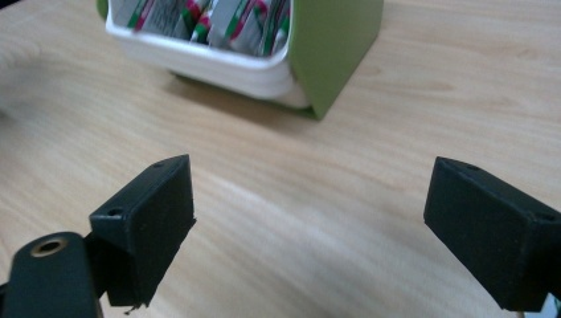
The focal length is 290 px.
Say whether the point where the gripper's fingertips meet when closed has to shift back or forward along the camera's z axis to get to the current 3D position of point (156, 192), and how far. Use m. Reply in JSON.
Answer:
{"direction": "back", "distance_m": 0.042}

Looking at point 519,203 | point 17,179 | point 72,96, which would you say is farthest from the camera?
point 72,96

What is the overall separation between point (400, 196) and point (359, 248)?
0.121 ft

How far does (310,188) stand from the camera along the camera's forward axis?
0.160 meters

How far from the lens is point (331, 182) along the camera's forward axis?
161 millimetres

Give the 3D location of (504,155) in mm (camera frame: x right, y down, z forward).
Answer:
(124, -2, 158)

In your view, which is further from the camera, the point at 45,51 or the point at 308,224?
the point at 45,51

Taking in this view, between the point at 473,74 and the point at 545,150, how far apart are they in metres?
0.071

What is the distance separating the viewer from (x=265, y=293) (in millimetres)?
128

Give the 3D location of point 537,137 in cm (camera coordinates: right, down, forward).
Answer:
(14.7, -1.2, 16.3)

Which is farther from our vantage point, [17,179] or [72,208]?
[17,179]

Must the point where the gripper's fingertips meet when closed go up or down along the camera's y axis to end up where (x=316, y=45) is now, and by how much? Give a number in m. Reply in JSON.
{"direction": "up", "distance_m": 0.064}

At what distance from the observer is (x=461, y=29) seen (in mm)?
238

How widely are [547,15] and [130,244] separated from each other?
1.100ft

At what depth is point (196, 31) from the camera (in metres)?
0.161

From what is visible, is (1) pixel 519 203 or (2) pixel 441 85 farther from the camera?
(2) pixel 441 85

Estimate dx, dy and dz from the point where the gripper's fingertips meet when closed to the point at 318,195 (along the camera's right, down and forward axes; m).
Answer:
(0.012, 0.013, 0.044)

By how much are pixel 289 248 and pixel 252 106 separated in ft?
0.358

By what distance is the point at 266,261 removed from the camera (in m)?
0.137

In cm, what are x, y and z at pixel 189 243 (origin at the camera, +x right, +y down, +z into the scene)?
(-4.6, 4.3, 14.8)

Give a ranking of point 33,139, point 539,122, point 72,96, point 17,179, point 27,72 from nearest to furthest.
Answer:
point 539,122
point 17,179
point 33,139
point 72,96
point 27,72

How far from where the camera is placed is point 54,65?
28.4 cm

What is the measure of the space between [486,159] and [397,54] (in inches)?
4.34

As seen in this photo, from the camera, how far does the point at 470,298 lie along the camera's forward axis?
0.386ft

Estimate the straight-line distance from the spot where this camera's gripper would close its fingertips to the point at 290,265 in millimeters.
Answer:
49

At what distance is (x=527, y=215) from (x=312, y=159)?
0.116 meters

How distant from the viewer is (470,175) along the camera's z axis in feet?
0.257
